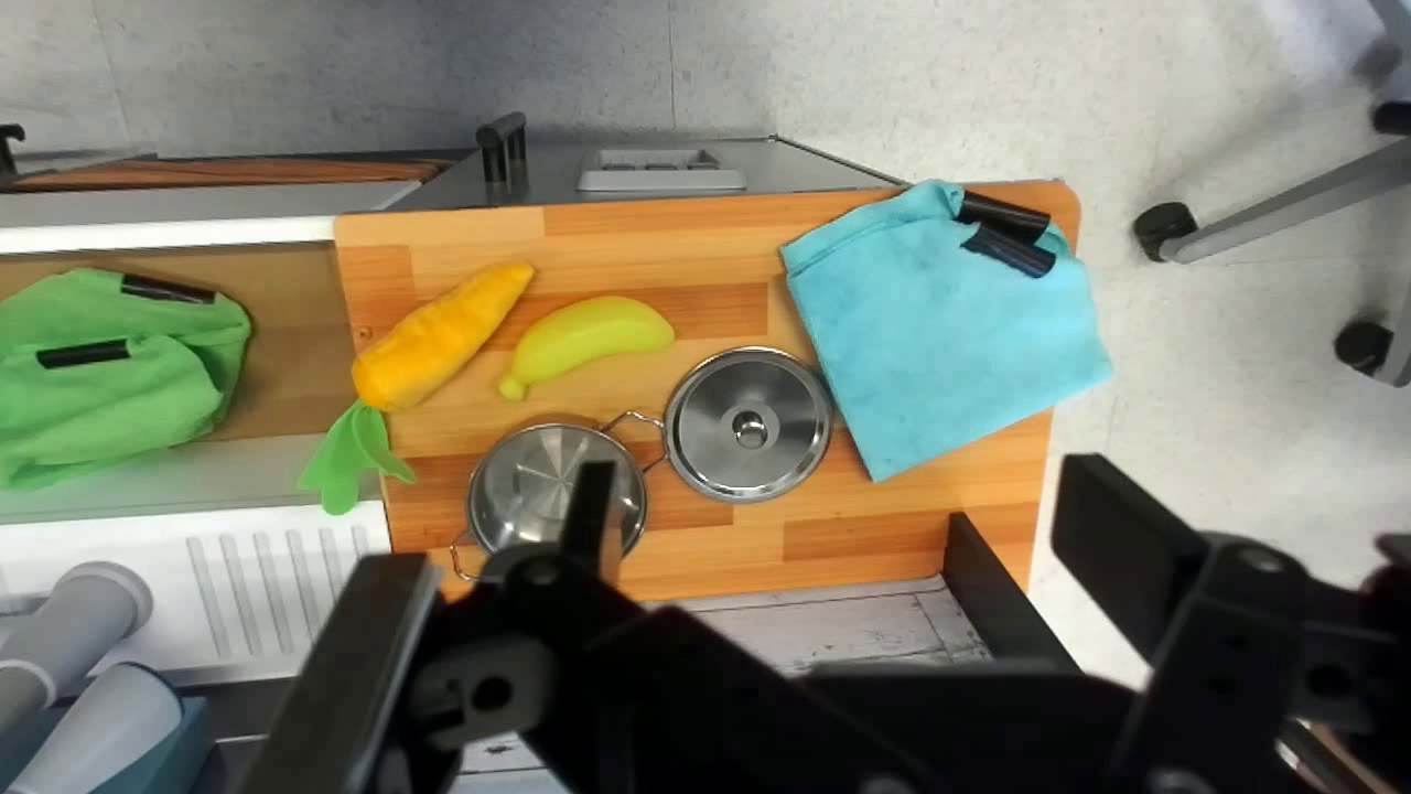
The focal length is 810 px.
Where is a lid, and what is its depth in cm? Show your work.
Position in the image: (747, 405)
Endpoints: (674, 469), (820, 382)
Apparent size = √((820 - 674)² + (469 - 382)²) = 170 px
True size ≈ 9.7 cm
Depth = focal length · true size / apparent size = 810 · 9.7 / 170 = 46.2 cm
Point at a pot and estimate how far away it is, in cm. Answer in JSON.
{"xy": [539, 479], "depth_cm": 46.4}
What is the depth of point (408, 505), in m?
0.471
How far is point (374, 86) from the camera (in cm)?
90.4
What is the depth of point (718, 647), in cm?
9.1
